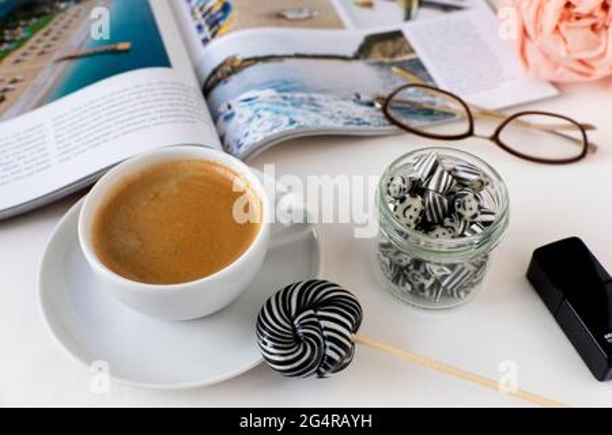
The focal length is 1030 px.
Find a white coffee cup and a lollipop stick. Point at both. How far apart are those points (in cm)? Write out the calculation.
White coffee cup: at (210, 284), depth ≈ 47.7 cm
Lollipop stick: at (453, 373), depth ≈ 48.4 cm
Gap across the image ≈ 12.1 cm
Depth gap = 48.4 - 47.7 = 0.7 cm
Total distance = √(gap across the image² + depth gap²) = √(12.1² + 0.7²) = 12.1 cm
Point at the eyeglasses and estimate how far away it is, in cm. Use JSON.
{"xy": [505, 136], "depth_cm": 61.9}
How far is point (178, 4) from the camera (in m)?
0.698
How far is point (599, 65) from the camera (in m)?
0.614
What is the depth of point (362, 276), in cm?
54.5
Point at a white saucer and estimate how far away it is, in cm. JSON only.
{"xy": [155, 337], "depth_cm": 50.5}
